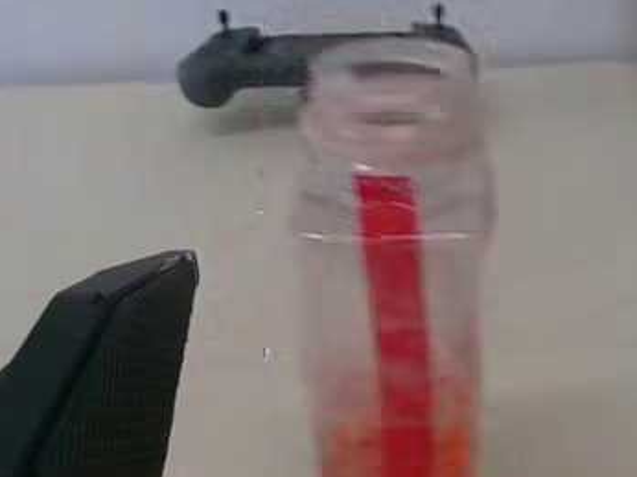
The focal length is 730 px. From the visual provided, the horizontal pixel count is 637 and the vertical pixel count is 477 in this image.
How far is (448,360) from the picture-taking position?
153 mm

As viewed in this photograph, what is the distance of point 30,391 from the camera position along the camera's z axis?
6.9 cm

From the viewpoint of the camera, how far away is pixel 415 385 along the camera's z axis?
0.509 ft

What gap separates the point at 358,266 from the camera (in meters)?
0.146

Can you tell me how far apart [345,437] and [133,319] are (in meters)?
0.094

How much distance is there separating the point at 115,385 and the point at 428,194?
0.082 meters

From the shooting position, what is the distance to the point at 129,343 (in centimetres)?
8.1

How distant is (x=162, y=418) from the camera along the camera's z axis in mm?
90

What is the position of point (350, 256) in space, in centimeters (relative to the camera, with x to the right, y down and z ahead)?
(0.7, 0.4, 14.6)

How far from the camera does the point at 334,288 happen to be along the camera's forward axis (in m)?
0.150

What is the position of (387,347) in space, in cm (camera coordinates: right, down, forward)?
(1.5, 2.3, 15.2)

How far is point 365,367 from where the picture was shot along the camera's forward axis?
0.510ft
